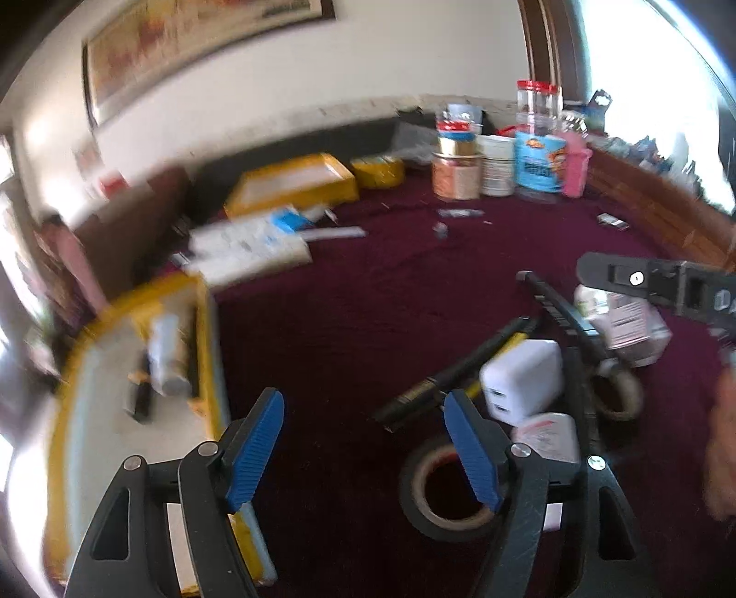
<question>Compute the depth of the white charger at (525,377) in camera coordinates.
A. 4.9cm
B. 22.4cm
C. 8.2cm
D. 13.5cm</question>
<answer>D</answer>
<question>farther from camera: the black tape roll at (442,497) than the white tube at (166,354)?
A. Yes
B. No</question>
<answer>B</answer>
<question>Would you say the yellow tray at (207,350) sits under 37cm away from the camera?
A. Yes
B. No</question>
<answer>A</answer>
<question>Is the camera more than 34cm away from point (418,333)?
A. Yes
B. No</question>
<answer>B</answer>
<question>Which is at a greater distance from the camera, point (151,156) or point (448,179)?
A. point (448,179)
B. point (151,156)</question>
<answer>B</answer>
<question>Which of point (365,97) or point (181,306) is the shorter distance from the camera?
A. point (181,306)
B. point (365,97)</question>
<answer>A</answer>
<question>How far is point (412,312) from where the picture was taken?
A. 97.9cm
B. 61.5cm
C. 24.2cm
D. 38.6cm</question>
<answer>C</answer>
<question>Give me the range from the camera to point (224,453).
A. 10.2cm
B. 3.0cm
C. 6.8cm
D. 4.5cm</question>
<answer>C</answer>
